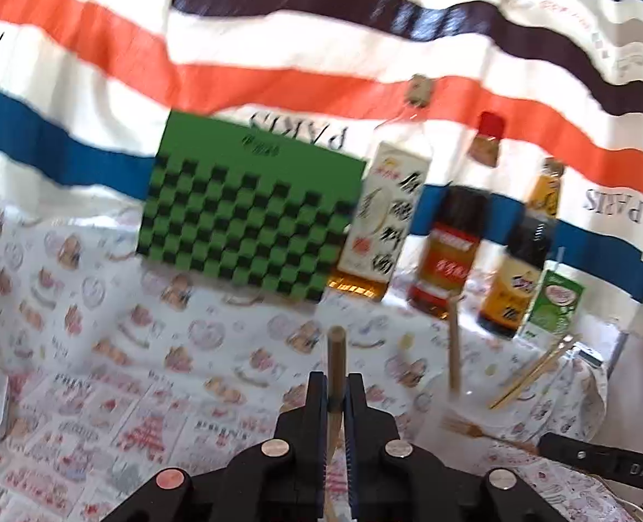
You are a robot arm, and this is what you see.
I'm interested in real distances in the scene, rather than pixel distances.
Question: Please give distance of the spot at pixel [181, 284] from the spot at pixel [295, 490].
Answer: 10.6 inches

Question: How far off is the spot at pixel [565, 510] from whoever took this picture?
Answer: 9.4 inches

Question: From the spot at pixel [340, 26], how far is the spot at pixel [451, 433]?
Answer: 17.3 inches

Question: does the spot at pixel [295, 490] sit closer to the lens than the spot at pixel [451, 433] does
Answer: Yes

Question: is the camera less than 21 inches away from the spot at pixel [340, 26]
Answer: Yes

